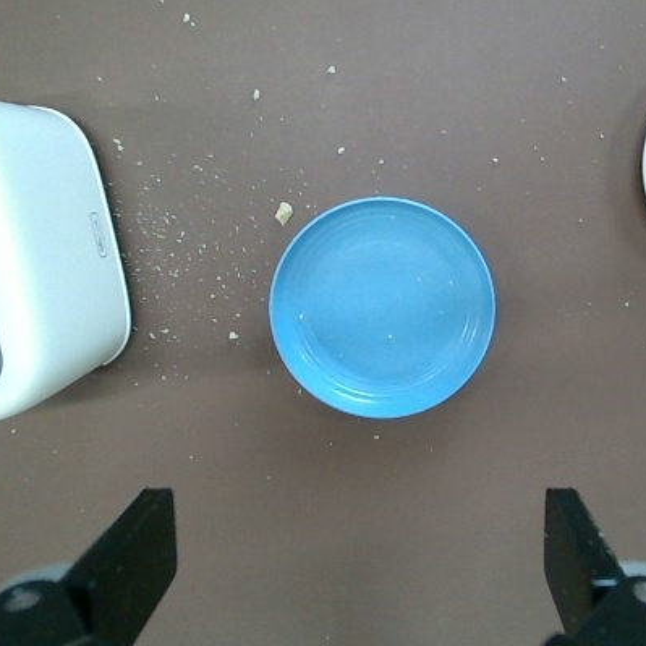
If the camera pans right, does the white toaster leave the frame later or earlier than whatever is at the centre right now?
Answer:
earlier
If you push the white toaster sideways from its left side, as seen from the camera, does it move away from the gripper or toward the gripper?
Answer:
toward the gripper
